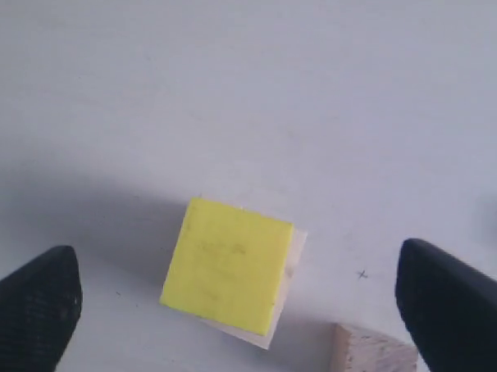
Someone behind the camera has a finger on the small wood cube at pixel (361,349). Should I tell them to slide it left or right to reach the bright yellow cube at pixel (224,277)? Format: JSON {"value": "left"}
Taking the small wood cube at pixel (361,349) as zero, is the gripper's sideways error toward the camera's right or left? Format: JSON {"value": "left"}
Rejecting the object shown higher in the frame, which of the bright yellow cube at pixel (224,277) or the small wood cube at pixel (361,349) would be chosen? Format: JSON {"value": "the small wood cube"}
